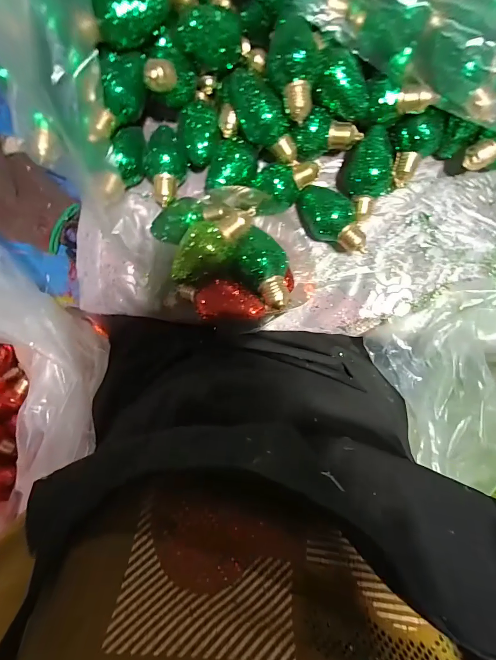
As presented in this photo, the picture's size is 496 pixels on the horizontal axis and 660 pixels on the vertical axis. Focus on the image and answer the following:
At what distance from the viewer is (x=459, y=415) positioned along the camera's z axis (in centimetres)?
35.5

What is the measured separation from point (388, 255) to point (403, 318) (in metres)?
0.080

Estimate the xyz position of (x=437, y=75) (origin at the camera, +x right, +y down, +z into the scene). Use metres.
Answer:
(0.191, -0.256, 0.333)

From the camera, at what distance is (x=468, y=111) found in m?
0.333

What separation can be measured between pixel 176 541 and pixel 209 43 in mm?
418

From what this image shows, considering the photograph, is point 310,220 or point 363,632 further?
point 310,220

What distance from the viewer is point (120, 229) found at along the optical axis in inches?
13.74

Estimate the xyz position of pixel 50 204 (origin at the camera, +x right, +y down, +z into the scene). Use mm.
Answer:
(-248, -158, 419)

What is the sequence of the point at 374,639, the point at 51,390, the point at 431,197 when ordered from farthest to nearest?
the point at 51,390 > the point at 431,197 > the point at 374,639

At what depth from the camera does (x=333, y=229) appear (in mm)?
376

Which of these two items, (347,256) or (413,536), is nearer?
(413,536)

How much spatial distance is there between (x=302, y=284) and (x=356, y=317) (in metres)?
0.077

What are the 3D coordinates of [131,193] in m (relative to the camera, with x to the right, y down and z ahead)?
(-0.149, -0.175, 0.426)

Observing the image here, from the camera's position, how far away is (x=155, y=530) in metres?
0.149

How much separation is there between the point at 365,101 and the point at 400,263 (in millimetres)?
182

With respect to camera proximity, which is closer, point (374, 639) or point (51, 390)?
point (374, 639)

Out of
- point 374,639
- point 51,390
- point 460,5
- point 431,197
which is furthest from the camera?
point 51,390

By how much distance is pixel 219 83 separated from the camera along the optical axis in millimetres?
375

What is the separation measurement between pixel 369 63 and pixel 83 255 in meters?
0.391

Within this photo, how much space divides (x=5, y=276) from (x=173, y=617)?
1.371ft

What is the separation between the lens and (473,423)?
0.343 meters

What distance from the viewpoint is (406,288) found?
410mm

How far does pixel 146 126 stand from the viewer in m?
0.423
